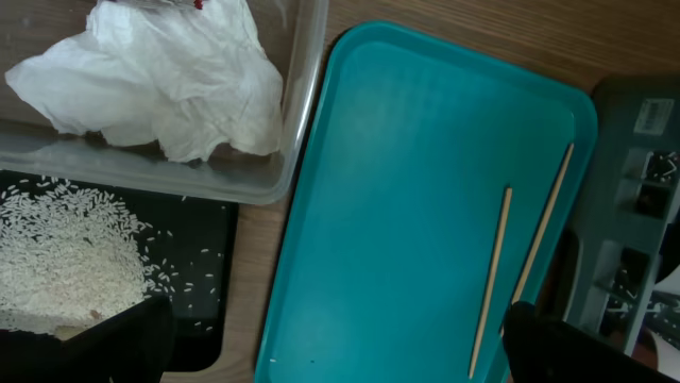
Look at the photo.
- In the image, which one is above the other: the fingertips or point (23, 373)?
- The fingertips.
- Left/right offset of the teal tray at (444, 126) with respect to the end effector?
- Right by 10.5 centimeters.
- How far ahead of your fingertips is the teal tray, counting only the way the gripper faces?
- 27.3 centimeters.
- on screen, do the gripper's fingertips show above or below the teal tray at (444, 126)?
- Below.
